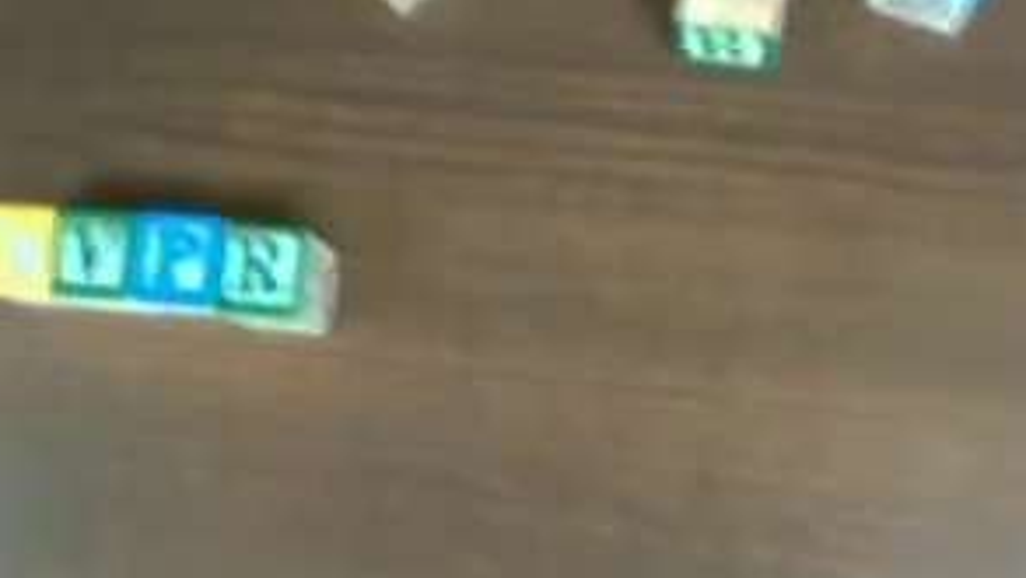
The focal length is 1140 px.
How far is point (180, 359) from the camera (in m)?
0.405
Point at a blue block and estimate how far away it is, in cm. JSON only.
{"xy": [176, 236], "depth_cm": 37.7}
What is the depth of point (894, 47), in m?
0.367
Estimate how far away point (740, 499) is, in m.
0.358
